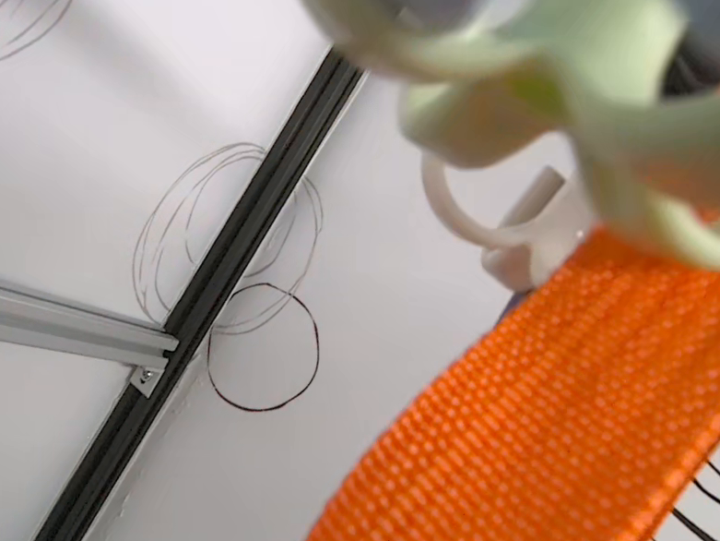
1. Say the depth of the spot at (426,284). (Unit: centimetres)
55.6 centimetres.
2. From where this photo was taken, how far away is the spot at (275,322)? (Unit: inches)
23.2 inches.
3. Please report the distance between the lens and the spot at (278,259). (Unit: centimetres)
60.3 centimetres.
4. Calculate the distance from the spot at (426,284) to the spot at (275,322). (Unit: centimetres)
14.7 centimetres.
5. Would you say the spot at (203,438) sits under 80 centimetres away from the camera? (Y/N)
Y.
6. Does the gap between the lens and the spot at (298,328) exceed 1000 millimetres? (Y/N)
N.
